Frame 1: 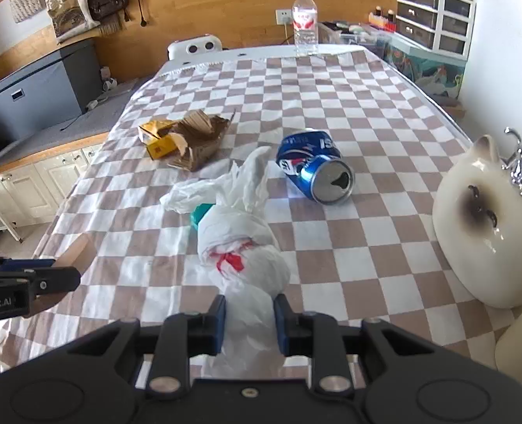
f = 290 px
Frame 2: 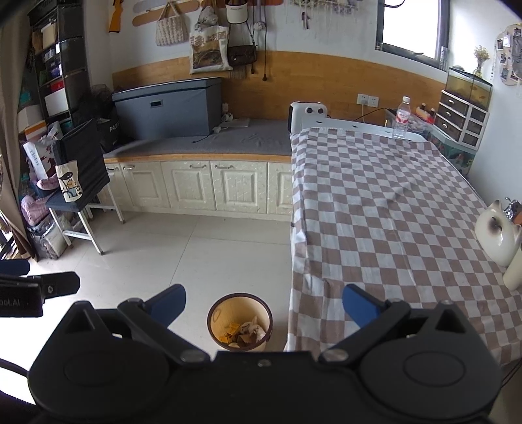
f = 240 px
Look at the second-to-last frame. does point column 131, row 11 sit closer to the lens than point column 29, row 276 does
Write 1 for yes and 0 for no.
0
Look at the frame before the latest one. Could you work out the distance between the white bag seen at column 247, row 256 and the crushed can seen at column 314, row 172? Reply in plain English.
The distance is about 18.9 cm.
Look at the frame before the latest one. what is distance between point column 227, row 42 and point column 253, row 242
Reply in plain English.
Around 154.3 cm.
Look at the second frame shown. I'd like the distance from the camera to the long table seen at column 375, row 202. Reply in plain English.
It's 58.2 cm away.
